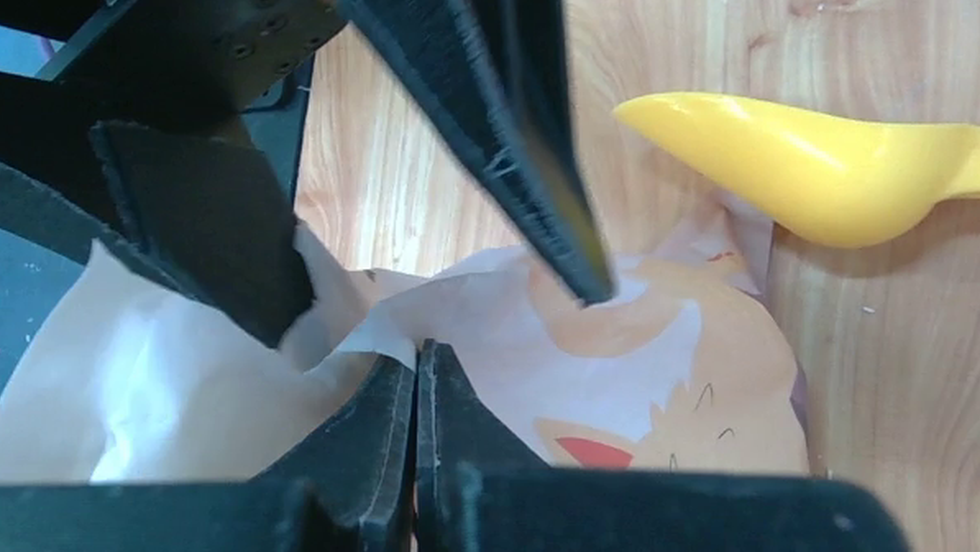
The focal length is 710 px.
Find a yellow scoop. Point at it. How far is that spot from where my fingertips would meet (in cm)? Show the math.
Where the fingertips would meet: pixel (386, 364), depth ≈ 14.9 cm
Yellow scoop: pixel (859, 176), depth ≈ 23.7 cm
Ahead = object depth − fingertip depth = 23.7 − 14.9 = 8.8 cm
Right of the fingertips ≈ 15.7 cm
Down from the fingertips ≈ -5.3 cm
Distance = √(ahead² + right² + down²) = √(8.8² + 15.7² + (-5.3)²) = 18.8 cm
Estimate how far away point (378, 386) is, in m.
0.12
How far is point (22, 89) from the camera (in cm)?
12.4
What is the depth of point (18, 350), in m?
0.56
